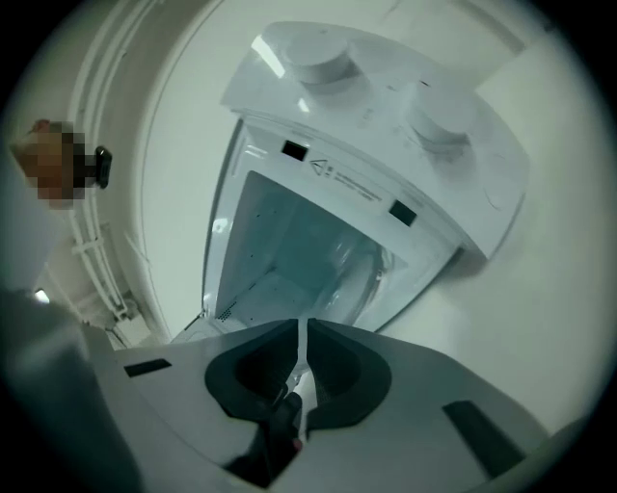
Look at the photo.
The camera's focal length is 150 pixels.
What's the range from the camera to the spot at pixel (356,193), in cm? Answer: 10.6 centimetres, roughly.
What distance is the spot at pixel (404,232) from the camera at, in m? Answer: Estimated at 0.105 metres.
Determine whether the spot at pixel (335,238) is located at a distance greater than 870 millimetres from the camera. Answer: no
